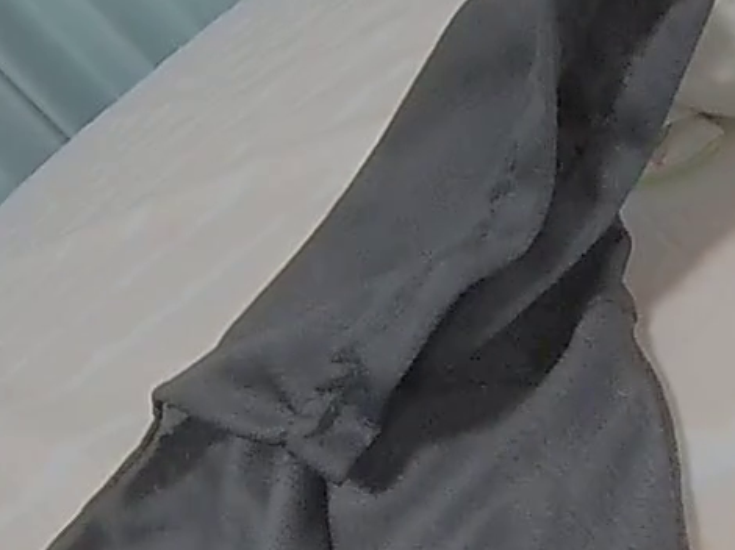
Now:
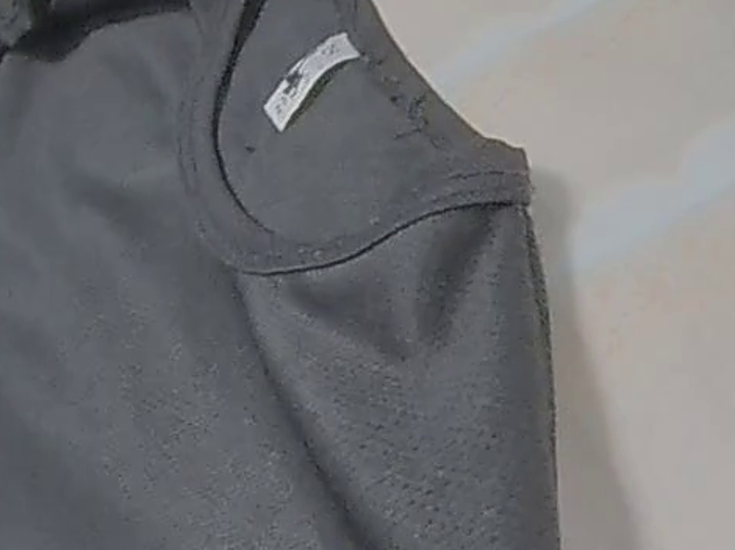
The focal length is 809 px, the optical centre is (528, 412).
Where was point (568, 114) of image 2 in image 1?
out of view
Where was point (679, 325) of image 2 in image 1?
out of view
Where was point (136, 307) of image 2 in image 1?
out of view
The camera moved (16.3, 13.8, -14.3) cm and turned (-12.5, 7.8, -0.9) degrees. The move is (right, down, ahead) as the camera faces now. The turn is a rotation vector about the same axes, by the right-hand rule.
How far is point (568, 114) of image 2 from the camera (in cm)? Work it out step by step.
In image 1: out of view, so can't triangulate
Estimated depth: about 16.8 cm
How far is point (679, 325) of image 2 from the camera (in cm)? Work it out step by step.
In image 1: out of view, so can't triangulate
Estimated depth: about 13.4 cm
